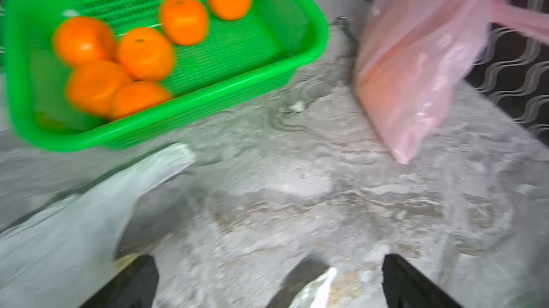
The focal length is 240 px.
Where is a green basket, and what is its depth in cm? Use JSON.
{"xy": [252, 53], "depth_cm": 42.0}
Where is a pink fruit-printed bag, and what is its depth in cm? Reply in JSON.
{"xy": [440, 0], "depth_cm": 27.6}
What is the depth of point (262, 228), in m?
0.299
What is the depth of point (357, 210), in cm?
31.9
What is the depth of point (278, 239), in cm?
29.5
